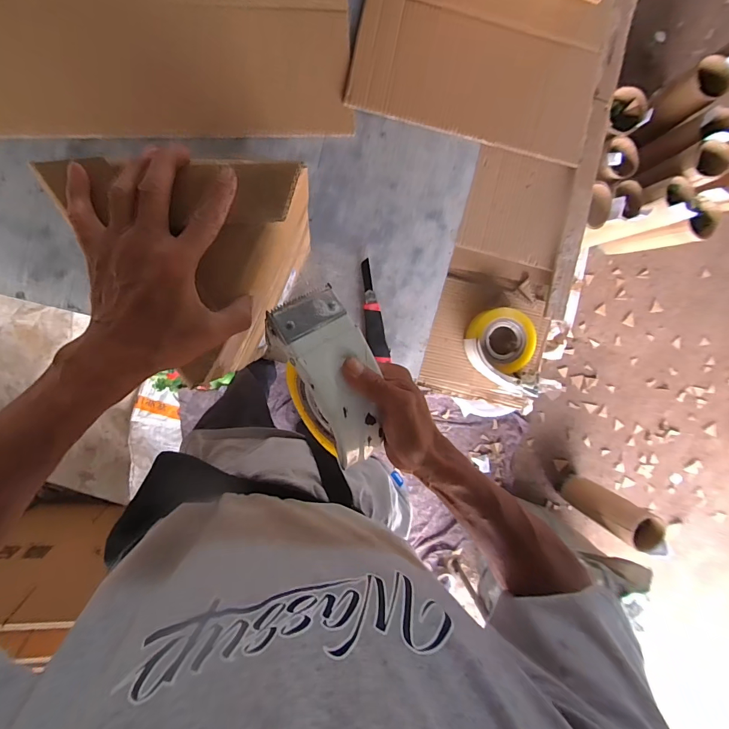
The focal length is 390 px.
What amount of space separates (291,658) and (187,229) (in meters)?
0.294

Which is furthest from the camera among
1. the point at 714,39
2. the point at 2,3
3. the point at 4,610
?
the point at 714,39

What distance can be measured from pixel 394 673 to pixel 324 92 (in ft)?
2.838

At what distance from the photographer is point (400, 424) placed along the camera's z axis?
0.325 metres

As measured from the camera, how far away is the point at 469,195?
0.738 meters

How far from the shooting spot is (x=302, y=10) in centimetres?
66.8

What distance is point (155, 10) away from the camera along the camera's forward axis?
0.694 m

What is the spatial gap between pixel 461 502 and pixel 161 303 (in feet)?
0.989

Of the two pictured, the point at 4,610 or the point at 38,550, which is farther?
the point at 38,550

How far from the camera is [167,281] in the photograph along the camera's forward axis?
29.0 centimetres

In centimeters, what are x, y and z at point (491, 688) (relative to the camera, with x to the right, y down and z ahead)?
(7.3, 18.6, 22.4)

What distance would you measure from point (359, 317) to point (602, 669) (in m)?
0.573

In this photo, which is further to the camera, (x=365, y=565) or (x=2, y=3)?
(x=2, y=3)

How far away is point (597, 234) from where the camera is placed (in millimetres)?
1560

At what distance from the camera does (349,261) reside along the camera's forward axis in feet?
2.369

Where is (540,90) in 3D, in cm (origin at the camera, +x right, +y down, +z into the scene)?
(32.7, -51.0, 72.6)

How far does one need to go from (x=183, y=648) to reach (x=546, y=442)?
5.518 ft

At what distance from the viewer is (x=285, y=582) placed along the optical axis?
0.271 m

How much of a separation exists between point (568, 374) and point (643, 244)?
22.89 inches

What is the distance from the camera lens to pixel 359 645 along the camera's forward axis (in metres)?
0.226

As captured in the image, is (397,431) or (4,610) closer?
(397,431)

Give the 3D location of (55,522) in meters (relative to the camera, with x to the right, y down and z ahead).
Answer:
(-1.059, 0.541, 1.339)

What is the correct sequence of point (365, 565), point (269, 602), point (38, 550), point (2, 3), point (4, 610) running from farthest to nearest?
point (38, 550)
point (4, 610)
point (2, 3)
point (365, 565)
point (269, 602)
